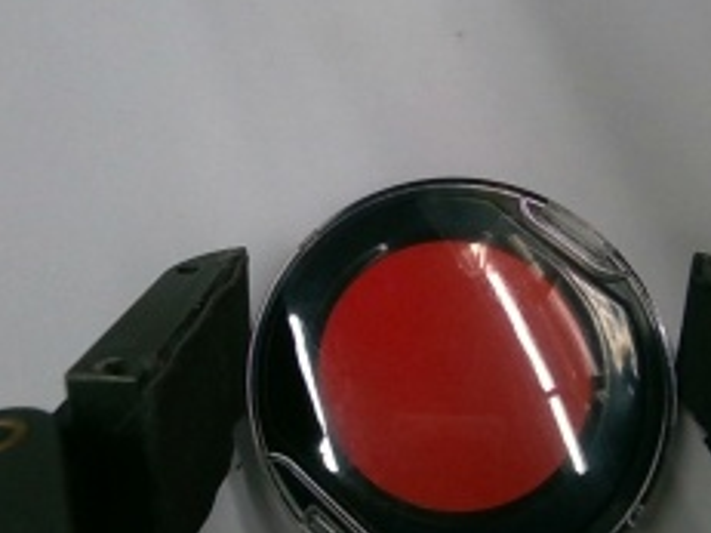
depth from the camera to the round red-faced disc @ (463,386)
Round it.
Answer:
Around 10 cm.
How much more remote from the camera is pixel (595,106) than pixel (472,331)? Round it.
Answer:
Looks like 2 cm.
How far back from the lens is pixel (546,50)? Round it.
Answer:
13 cm, roughly.
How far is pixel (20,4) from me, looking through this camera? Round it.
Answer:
Approximately 14 cm.
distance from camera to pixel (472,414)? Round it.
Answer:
The camera is 10 cm from pixel (472,414).
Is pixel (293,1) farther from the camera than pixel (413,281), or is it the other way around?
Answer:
It's pixel (293,1).
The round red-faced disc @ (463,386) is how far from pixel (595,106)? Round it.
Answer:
Around 6 cm, point to point.
